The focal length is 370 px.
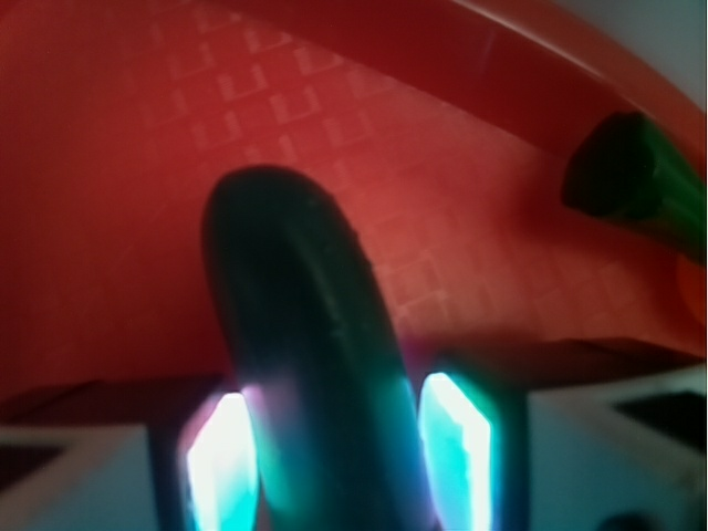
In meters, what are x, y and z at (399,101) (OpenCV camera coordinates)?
(0.012, -0.033, 0.070)

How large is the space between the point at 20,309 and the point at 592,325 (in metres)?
0.109

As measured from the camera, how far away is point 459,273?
69 mm

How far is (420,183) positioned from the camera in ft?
0.227

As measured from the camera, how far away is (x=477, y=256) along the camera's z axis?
0.226ft

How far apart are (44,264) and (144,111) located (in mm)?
34

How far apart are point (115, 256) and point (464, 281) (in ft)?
0.213

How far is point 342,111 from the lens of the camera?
0.228ft

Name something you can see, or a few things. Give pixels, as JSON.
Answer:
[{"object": "pickle", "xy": [315, 366]}]

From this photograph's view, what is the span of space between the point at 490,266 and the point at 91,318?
0.246ft

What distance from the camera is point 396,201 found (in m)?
0.069

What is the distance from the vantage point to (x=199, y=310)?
2.62 inches

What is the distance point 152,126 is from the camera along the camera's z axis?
6.8 centimetres

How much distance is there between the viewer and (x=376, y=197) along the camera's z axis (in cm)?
6.9

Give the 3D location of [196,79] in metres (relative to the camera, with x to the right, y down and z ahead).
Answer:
(-0.027, -0.037, 0.069)
